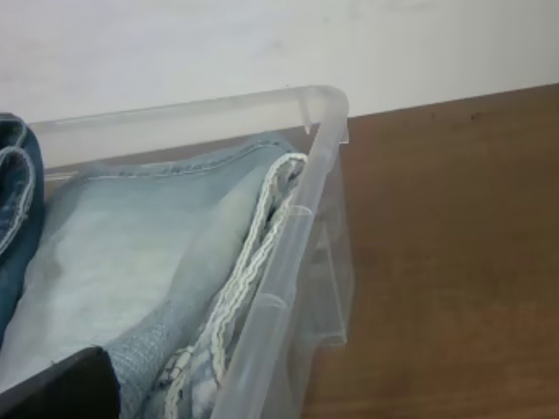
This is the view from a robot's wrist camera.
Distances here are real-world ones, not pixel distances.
Input: Distance from point x=462, y=359 to point x=158, y=191?
Output: 20.2 centimeters
Input: Distance from point x=82, y=85 to point x=217, y=198?
Output: 40.7 centimeters
Input: Distance from point x=75, y=281 to point x=77, y=401?
Output: 21.1 centimeters
Input: Give the depth of point x=217, y=198 relative to the camera.
Output: 30.5 centimeters
Input: Now determine: point x=77, y=401 or point x=462, y=359, which is farther from the camera?
Output: point x=462, y=359
Input: Point x=75, y=281 and point x=158, y=191: how much farther off is the second one?
Output: 4.5 centimeters
Input: What distance separates point x=279, y=356 from the camera?
Output: 16.3 centimeters
